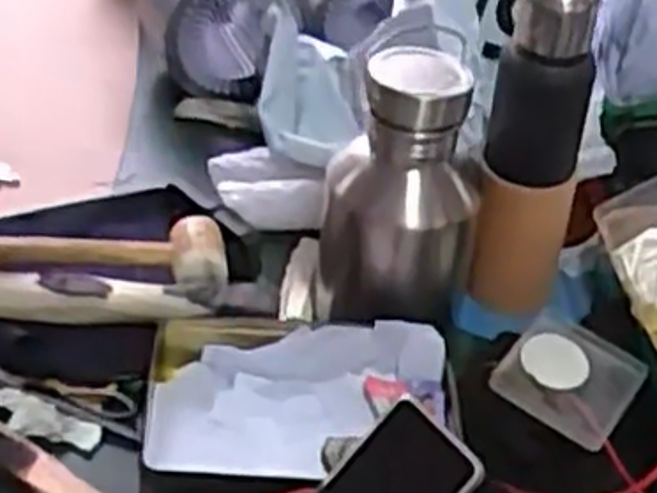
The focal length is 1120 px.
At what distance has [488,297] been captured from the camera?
100.7 centimetres

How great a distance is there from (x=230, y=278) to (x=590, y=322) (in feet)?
0.989

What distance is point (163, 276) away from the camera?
0.903 m

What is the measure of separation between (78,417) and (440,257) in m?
0.302

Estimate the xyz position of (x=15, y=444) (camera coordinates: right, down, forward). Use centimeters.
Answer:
(-21.8, 13.7, 80.6)

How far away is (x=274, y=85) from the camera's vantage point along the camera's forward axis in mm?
1028

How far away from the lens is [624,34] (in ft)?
3.258

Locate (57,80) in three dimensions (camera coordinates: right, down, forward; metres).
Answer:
(-0.315, -0.195, 1.321)

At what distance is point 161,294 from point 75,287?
2.63 inches

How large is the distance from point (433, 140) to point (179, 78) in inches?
17.71

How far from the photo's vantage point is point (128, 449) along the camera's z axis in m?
0.834

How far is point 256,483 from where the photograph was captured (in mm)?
744

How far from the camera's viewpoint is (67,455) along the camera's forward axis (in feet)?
2.731

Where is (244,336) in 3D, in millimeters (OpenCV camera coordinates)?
(-62, 67, 855)

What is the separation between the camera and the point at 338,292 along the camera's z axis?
96.1 centimetres

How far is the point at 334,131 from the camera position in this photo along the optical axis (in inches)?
40.49

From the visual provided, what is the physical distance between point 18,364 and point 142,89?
43.3cm
